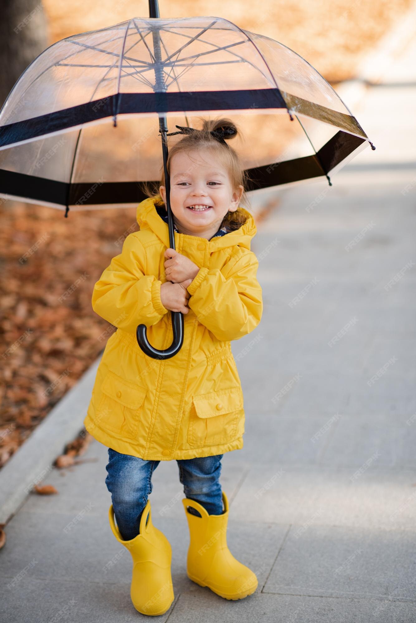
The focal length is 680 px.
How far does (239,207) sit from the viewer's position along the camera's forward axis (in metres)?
2.83

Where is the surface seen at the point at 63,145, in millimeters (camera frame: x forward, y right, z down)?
(3197, -678, -780)

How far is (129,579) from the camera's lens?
299 cm

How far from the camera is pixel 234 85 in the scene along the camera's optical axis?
2.32 m

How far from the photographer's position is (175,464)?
3891 millimetres

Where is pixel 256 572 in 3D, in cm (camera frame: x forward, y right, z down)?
(297, 21, 114)

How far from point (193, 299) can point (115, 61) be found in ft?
2.93

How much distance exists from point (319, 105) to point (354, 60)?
47.0 ft

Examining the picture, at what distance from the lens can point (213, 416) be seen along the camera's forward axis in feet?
8.50

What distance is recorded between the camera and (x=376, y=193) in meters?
8.45

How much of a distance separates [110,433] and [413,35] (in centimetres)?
1708

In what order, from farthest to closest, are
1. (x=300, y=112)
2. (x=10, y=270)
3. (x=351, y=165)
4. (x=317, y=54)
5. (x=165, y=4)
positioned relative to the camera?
(x=165, y=4) > (x=317, y=54) > (x=351, y=165) > (x=10, y=270) > (x=300, y=112)

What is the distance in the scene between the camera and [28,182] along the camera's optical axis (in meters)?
3.09

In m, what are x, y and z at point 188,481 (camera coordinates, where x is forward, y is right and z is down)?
(2.82, -0.08, 0.70)

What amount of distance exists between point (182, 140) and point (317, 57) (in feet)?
47.8

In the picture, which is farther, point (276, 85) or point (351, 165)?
point (351, 165)

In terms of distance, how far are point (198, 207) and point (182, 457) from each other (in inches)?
37.5

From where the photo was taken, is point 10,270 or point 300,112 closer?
point 300,112

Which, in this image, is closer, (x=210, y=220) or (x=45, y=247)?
(x=210, y=220)

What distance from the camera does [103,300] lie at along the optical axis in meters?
2.51

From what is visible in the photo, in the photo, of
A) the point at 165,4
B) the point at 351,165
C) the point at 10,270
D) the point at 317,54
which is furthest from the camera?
the point at 165,4

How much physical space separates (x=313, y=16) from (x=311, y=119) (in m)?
18.8

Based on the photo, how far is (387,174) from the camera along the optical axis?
29.7 feet
